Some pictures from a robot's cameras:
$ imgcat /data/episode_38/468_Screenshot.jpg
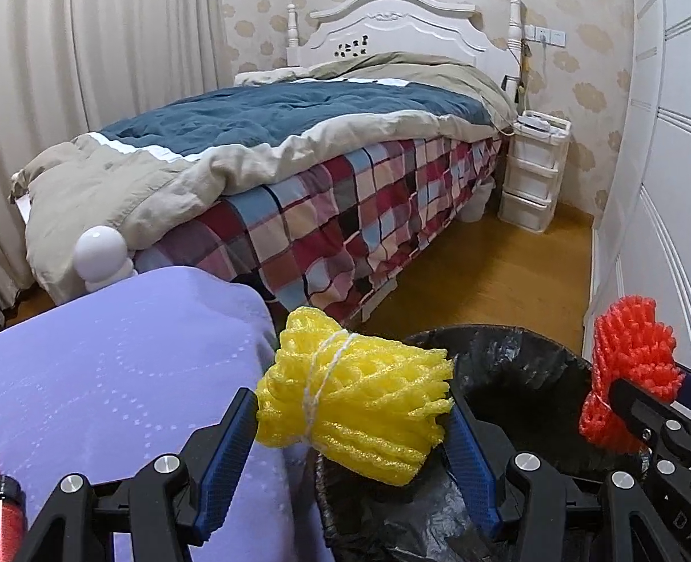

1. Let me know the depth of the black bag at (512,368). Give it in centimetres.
It's roughly 29.7 cm from the lens.
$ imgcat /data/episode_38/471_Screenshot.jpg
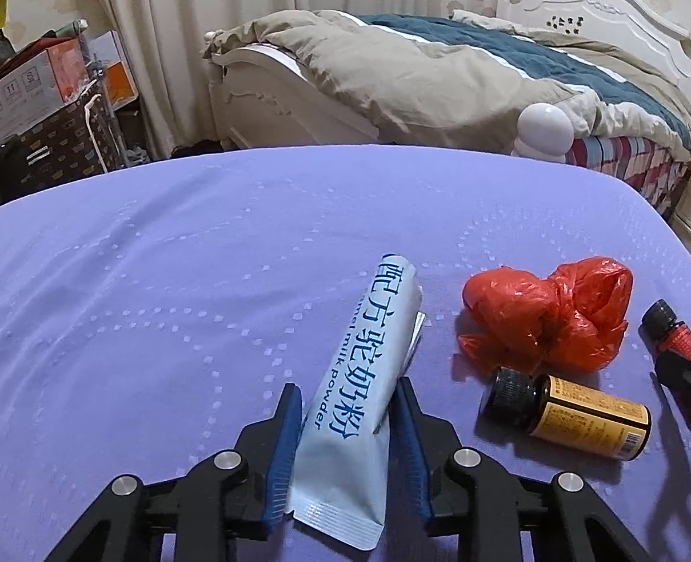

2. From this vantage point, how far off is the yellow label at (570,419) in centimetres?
9.6 cm or so.
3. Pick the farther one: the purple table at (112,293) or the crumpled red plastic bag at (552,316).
The purple table.
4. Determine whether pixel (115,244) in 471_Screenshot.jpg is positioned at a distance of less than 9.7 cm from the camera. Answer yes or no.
No
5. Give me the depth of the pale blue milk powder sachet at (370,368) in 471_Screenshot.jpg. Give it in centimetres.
Looks like 10.1 cm.
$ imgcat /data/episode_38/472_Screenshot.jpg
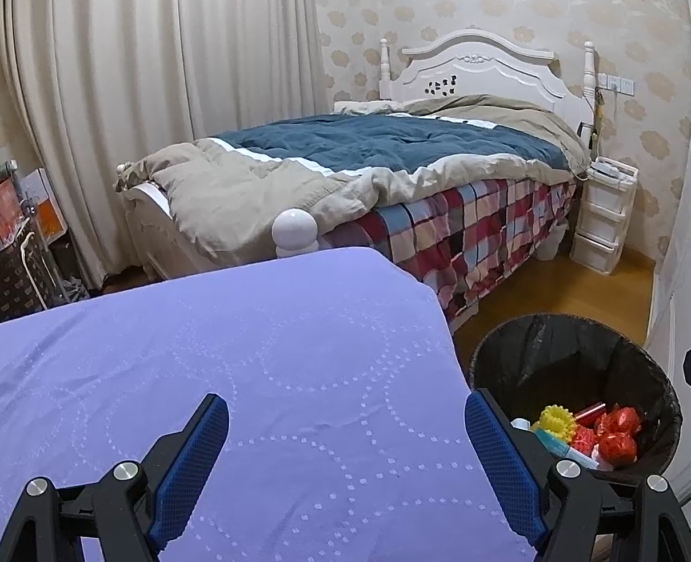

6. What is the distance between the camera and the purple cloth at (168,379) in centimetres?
About 25.7 cm.
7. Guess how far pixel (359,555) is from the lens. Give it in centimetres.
Pixel (359,555) sits about 13.6 cm away.
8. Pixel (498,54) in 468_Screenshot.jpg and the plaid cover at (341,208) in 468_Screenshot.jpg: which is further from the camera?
I'd go with pixel (498,54) in 468_Screenshot.jpg.
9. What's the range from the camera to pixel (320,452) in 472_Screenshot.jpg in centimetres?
I'd estimate 19.4 cm.
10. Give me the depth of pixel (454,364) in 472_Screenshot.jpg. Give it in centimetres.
Maybe 25.2 cm.
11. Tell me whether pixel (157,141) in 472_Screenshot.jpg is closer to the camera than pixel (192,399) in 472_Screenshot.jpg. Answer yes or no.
No
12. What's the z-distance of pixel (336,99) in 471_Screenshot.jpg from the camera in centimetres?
Maybe 45.6 cm.
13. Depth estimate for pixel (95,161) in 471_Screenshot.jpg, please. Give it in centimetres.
Looks like 72.4 cm.
